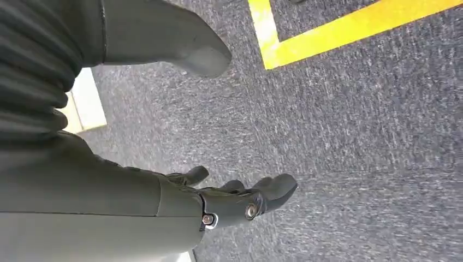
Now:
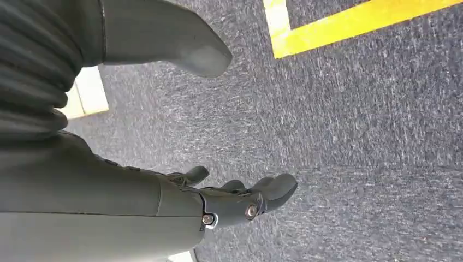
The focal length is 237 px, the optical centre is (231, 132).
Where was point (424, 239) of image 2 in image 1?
[420, 241]
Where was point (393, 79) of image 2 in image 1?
[379, 86]
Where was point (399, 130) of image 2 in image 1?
[388, 134]
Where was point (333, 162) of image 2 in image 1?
[327, 168]
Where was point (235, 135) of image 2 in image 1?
[231, 145]
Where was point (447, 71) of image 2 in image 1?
[428, 77]
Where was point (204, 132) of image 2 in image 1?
[201, 144]
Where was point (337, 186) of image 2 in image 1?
[333, 192]
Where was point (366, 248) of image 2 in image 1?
[364, 252]
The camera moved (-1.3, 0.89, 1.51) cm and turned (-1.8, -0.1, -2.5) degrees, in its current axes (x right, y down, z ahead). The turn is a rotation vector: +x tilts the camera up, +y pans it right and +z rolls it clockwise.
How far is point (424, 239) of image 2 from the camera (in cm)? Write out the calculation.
In image 1: (420, 241)
Lens distortion: small
Corrected for the turn = (420, 241) rotated by (1.8, 0.1, 2.5) degrees = (413, 240)
Parallax in x = 413 - 424 = -11 px
Pixels from centre = 413 - 231 = 182 px
Depth = (focal length * move right - pixels from centre * move ahead) / parallax = (237 * (-1.3) - 182 * 1.51) / (-11) = (-308.1 - 274.82) / (-11) = -582.92 / (-11) = 53.0 cm
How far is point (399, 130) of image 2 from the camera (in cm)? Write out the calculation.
In image 1: (388, 134)
Lens distortion: small
Corrected for the turn = (388, 134) rotated by (1.8, 0.1, 2.5) degrees = (388, 133)
Parallax in x = 388 - 399 = -11 px
Pixels from centre = 388 - 231 = 157 px
Depth = (focal length * move right - pixels from centre * move ahead) / parallax = (237 * (-1.3) - 157 * 1.51) / (-11) = (-308.1 - 237.07) / (-11) = -545.17 / (-11) = 49.6 cm
